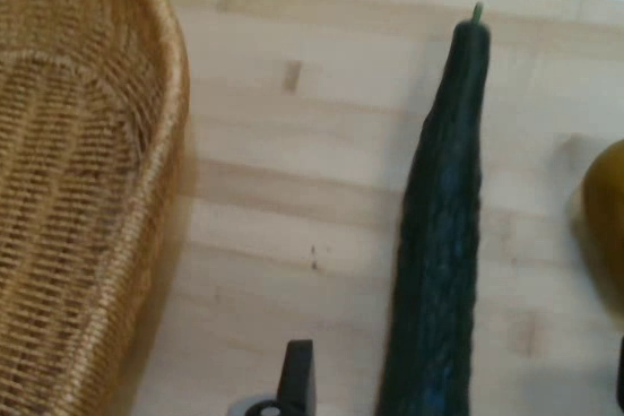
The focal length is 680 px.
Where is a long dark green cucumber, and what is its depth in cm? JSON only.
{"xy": [422, 410], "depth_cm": 27.0}
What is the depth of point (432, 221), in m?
0.30
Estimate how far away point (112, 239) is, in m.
0.34
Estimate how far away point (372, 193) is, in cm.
35.4
